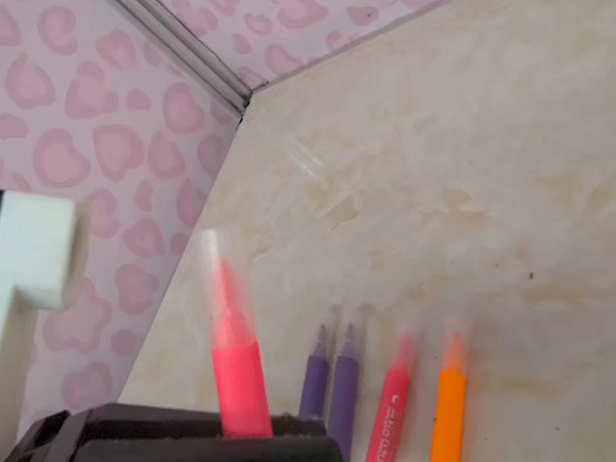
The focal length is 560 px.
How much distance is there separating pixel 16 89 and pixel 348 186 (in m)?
0.430

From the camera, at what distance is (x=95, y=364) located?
68.8 centimetres

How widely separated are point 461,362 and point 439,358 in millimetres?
22

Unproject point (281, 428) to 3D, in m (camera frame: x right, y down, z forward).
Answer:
(-0.010, 0.062, 0.189)

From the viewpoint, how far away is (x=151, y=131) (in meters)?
0.758

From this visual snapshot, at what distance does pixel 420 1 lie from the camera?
603 millimetres

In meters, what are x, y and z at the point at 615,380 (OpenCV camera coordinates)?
(0.146, 0.067, 0.284)

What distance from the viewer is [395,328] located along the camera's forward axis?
39.1cm

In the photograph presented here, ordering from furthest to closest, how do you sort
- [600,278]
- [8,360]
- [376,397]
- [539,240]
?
[376,397]
[539,240]
[600,278]
[8,360]

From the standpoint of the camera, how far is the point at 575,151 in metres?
0.364

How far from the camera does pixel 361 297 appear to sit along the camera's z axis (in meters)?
0.429

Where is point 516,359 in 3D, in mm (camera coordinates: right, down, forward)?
(113, 66, 322)

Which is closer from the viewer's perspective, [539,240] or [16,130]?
[539,240]

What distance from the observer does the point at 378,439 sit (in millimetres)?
341

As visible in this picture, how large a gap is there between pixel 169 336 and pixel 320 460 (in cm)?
45.7

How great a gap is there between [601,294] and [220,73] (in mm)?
630

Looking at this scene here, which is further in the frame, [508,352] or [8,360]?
[508,352]

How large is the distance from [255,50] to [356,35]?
15.7cm

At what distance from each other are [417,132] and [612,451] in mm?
277

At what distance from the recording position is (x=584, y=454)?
0.907 feet

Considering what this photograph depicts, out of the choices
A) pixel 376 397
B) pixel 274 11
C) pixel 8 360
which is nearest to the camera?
pixel 8 360

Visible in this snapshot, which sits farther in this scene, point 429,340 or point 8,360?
point 429,340

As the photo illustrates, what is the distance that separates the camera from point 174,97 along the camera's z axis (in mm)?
786
